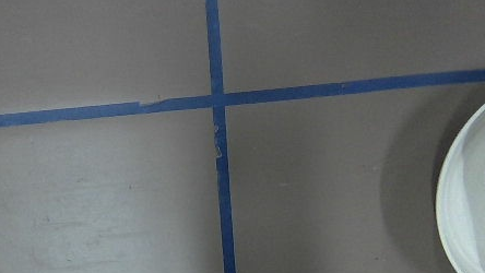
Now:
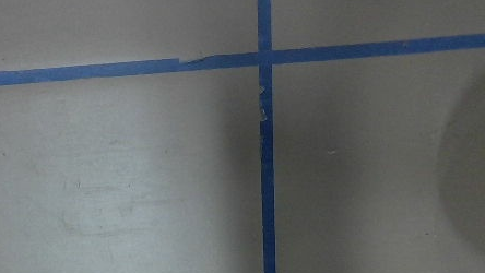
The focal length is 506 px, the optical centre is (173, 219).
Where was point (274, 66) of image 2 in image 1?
[227, 107]
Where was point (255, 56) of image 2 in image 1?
[208, 98]
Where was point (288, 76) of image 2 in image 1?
[240, 116]
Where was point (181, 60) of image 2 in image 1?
[141, 103]
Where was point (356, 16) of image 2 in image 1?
[298, 62]
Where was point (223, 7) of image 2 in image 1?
[178, 55]
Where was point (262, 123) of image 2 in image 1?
[218, 160]
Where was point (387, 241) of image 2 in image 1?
[339, 267]
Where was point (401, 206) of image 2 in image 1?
[350, 234]
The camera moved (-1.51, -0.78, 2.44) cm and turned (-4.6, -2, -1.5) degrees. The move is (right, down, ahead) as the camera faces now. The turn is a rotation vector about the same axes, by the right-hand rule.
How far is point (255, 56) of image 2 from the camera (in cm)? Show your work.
In image 1: (208, 98)
Lens distortion: small
Without the rotation = (208, 98) rotated by (4.6, 2, 1.5) degrees = (231, 55)
Shift in x = 231 − 255 = -24 px
Pixels from centre = 231 − 173 = 58 px
Depth = (focal length × move right − pixels from centre × move ahead) ÷ shift = (506 × (-1.51) − 58 × 2.44) ÷ (-24) = (-764.06 − 141.52) ÷ (-24) = -905.58 ÷ (-24) = 37.7 cm
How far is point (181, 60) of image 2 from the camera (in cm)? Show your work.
In image 1: (141, 103)
Lens distortion: small
Without the rotation = (141, 103) rotated by (4.6, 2, 1.5) degrees = (162, 59)
Shift in x = 162 − 181 = -19 px
Pixels from centre = 162 − 173 = -11 px
Depth = (focal length × move right − pixels from centre × move ahead) ÷ shift = (506 × (-1.51) − (-11) × 2.44) ÷ (-19) = (-764.06 − (-26.84)) ÷ (-19) = -737.22 ÷ (-19) = 38.8 cm
